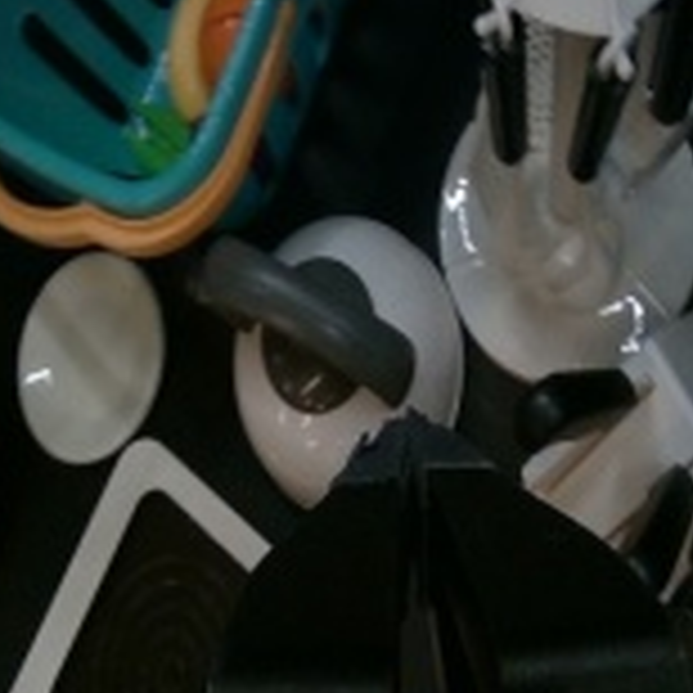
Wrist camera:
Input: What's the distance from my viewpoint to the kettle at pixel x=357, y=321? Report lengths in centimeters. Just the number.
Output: 28.9
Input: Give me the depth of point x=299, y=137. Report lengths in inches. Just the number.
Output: 16.7
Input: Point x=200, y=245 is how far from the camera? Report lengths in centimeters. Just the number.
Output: 31.1
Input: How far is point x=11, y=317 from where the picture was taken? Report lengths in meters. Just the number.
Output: 0.445
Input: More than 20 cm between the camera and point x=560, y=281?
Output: yes
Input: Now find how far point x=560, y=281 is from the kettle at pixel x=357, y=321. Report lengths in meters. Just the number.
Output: 0.092
